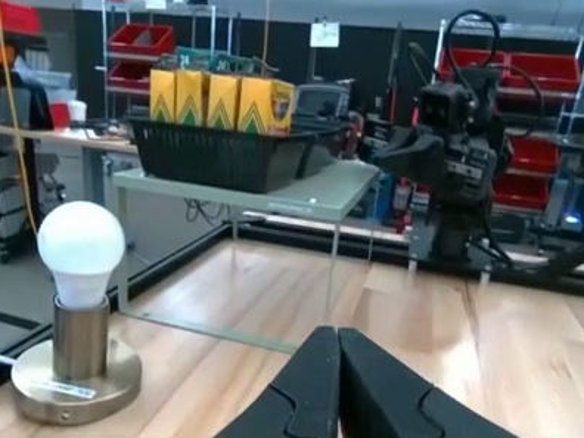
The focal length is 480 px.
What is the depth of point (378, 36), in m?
3.879
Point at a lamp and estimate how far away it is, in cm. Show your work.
Position in the image: (78, 370)
Edges: (76, 202), (76, 423)
Size in the image = 423 − 202 = 221 px
Actual size ≈ 16.0 cm
Depth = focal length × actual size ÷ size in the image = 480 × 16.0 ÷ 221 = 34.8 cm
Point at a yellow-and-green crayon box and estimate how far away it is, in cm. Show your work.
Position in the image: (161, 75)
Edges: (162, 70), (162, 121)
Size in the image = 121 − 70 = 51 px
Actual size ≈ 4.5 cm
Depth = focal length × actual size ÷ size in the image = 480 × 4.5 ÷ 51 = 42.4 cm
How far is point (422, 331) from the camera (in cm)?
54.6
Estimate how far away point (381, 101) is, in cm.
384.5
